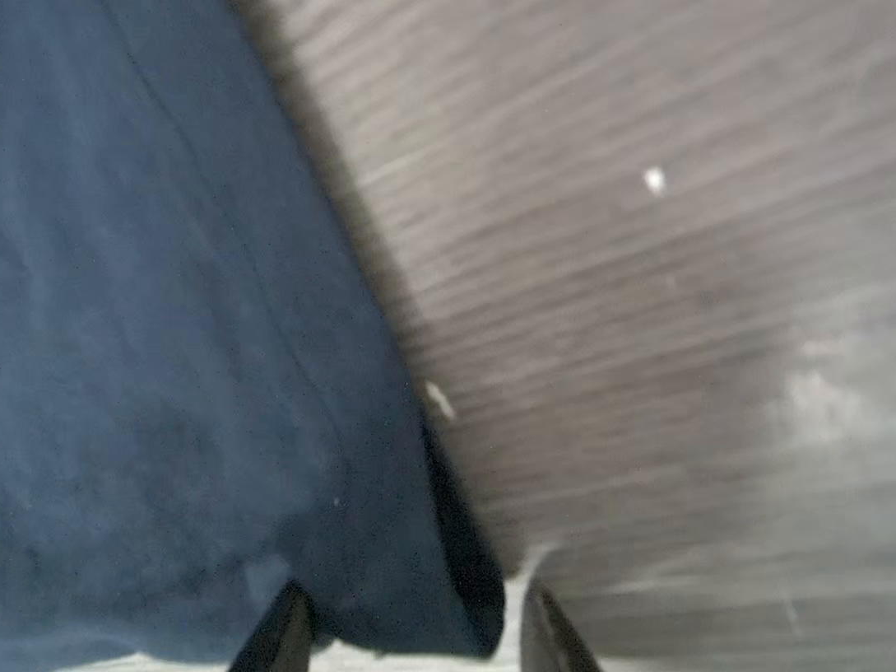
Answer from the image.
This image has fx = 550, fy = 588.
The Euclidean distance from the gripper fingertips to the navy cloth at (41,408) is three inches.
